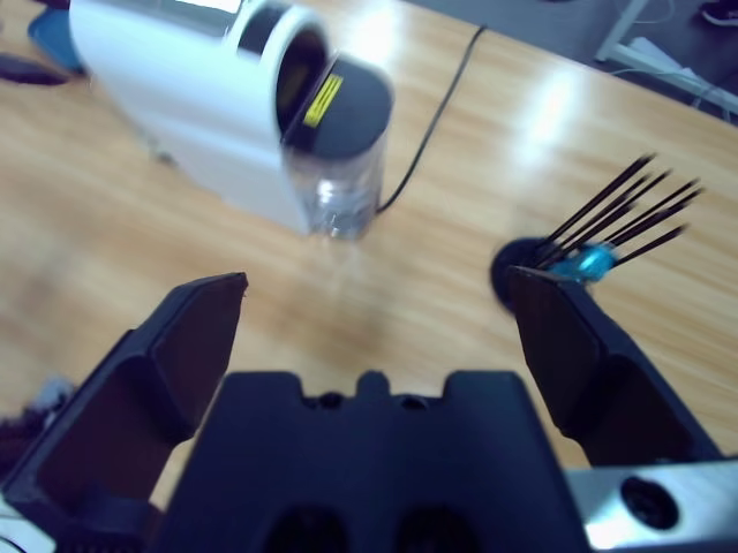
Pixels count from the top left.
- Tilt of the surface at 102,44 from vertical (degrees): 32
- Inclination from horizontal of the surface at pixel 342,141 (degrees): 1
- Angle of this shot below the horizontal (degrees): 73
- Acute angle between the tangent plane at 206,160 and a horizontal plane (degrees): 88
